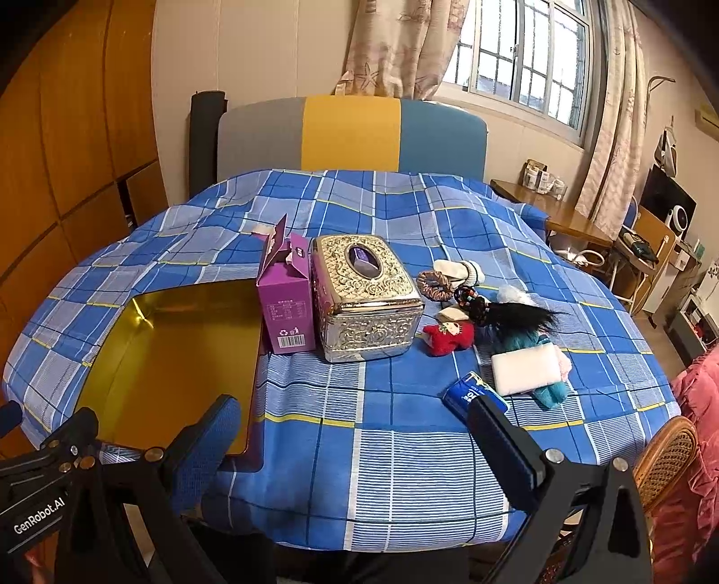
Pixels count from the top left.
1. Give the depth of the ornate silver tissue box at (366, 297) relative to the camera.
approx. 30.7 centimeters
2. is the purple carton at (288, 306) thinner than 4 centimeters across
no
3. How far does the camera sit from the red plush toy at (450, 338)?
approx. 36.5 centimeters
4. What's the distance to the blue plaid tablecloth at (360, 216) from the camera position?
approx. 73.8 centimeters
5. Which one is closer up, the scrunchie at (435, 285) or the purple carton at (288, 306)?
the purple carton
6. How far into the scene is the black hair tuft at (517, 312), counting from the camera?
approx. 34.8 centimeters
